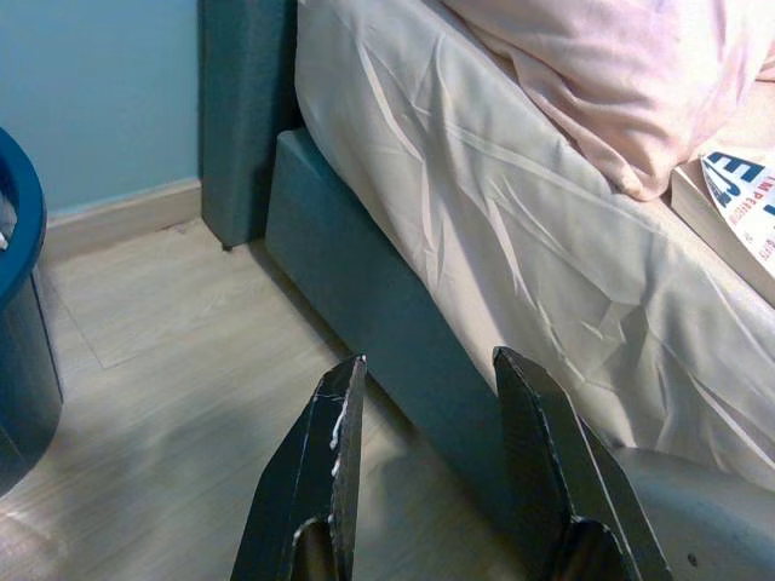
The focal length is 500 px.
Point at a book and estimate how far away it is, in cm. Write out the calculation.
Location: (693, 205)
Endpoints: (676, 169), (748, 283)
Size in pixels = sqrt((748 - 676)**2 + (283 - 169)**2) = 135 px
Physical size ~ 8.8 cm
Distance from the camera = focal length * physical size / size in pixels = 500 * 8.8 / 135 = 32.6 cm
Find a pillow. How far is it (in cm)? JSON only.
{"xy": [638, 78], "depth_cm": 31.4}
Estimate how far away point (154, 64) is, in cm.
53.2
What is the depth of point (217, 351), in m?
0.64
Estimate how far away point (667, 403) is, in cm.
32.1
